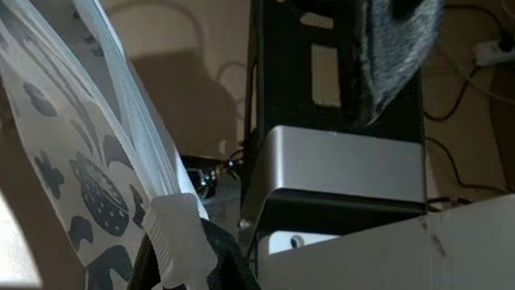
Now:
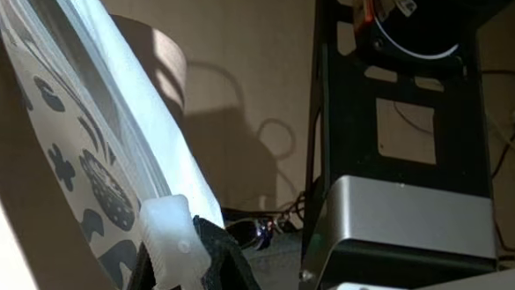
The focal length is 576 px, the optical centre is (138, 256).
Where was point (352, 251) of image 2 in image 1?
[285, 200]
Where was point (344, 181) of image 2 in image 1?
[278, 131]
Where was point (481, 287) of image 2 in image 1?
[385, 236]
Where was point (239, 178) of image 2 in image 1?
[196, 124]
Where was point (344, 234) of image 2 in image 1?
[278, 183]
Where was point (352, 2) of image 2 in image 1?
out of view
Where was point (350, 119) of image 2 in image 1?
[285, 68]
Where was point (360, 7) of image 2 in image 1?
out of view
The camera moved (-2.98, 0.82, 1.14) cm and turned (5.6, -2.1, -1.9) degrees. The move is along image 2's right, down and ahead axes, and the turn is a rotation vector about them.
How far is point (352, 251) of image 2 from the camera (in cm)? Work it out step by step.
Same point in image 1: (285, 200)
Lens distortion: small
Without the rotation = (285, 200) rotated by (-5.6, 2.1, 1.9) degrees = (308, 261)
Disparity in x = 308 − 352 = -44 px
Pixels from centre = 308 − 138 = 170 px
Depth = (focal length × move right − pixels from centre × move ahead) / disparity = (576 × (-2.98) − 170 × 1.14) / (-44) = (-1716.48 − 193.8) / (-44) = -1910.28 / (-44) = 43.4 cm
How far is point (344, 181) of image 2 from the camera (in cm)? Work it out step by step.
Same point in image 1: (278, 131)
Lens distortion: small
Without the rotation = (278, 131) rotated by (-5.6, 2.1, 1.9) degrees = (301, 193)
Disparity in x = 301 − 344 = -43 px
Pixels from centre = 301 − 138 = 163 px
Depth = (focal length × move right − pixels from centre × move ahead) / disparity = (576 × (-2.98) − 163 × 1.14) / (-43) = (-1716.48 − 185.82) / (-43) = -1902.3 / (-43) = 44.2 cm
